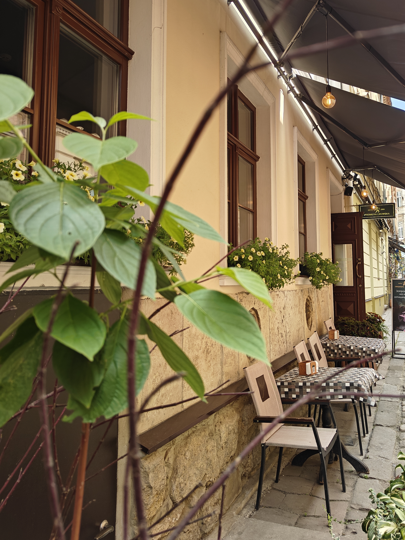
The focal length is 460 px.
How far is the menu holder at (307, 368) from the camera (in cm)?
403.5
